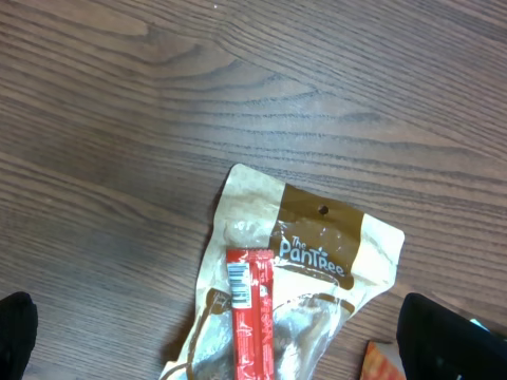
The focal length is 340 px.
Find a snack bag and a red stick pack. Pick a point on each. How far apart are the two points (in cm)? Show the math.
Snack bag: at (334, 246), depth ≈ 25.6 cm
Red stick pack: at (249, 262), depth ≈ 24.4 cm
Gap in the image plane ≈ 6.5 cm
Depth gap = 25.6 - 24.4 = 1.2 cm
Total distance = sqrt(gap in the image plane^2 + depth gap^2) = sqrt(6.5^2 + 1.2^2) = 6.6 cm
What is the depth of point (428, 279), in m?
0.288
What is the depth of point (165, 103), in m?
0.253
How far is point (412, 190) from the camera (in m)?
0.275
